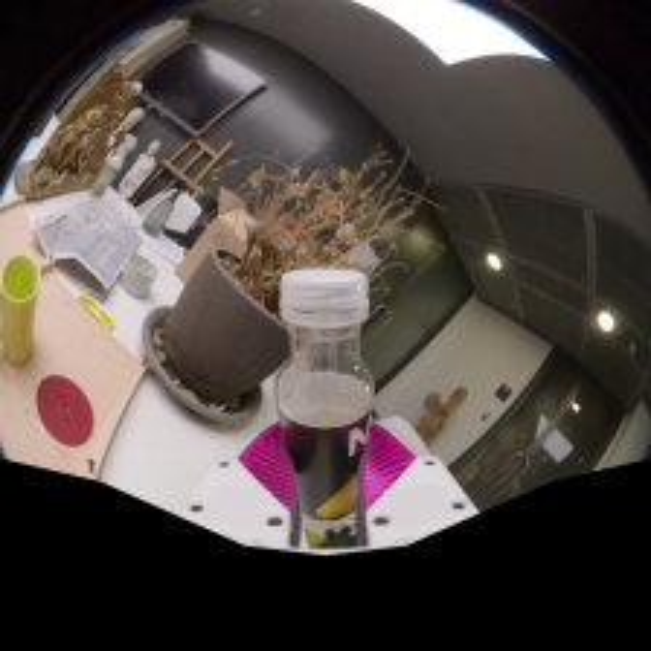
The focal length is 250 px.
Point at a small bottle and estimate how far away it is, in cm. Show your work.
Location: (324, 390)
Edges: (280, 406), (370, 406)
Size in pixels = 370 - 280 = 90 px
Physical size ≈ 3.8 cm
Distance = focal length · physical size / size in pixels = 250 · 3.8 / 90 = 10.6 cm
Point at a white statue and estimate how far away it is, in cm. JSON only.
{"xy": [146, 161], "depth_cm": 135.6}
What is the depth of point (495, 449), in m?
2.397
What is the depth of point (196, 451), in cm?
28.4
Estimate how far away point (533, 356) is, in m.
2.549
